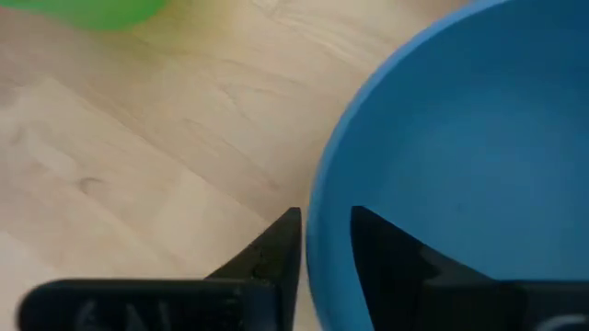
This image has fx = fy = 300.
The surface at (x=76, y=45) and the surface at (x=517, y=301) sit about 8.9in from each other.
Seen from the camera, the surface at (x=21, y=211) lies further off than the surface at (x=492, y=82) by about 2.4in.
In camera coordinates, the surface at (x=76, y=45) has a depth of 6.8in.
The additional distance from the camera to the surface at (x=161, y=145), beyond the surface at (x=517, y=301), is 5.3in.
As the crow flies, the surface at (x=21, y=211) to the surface at (x=492, y=82) is 10.2in.
In this photo, of the surface at (x=259, y=270) and the surface at (x=307, y=41), the one closer to the camera is the surface at (x=259, y=270).
The real-world distance between the surface at (x=161, y=145) and the surface at (x=307, y=41) is approximately 4.0in.
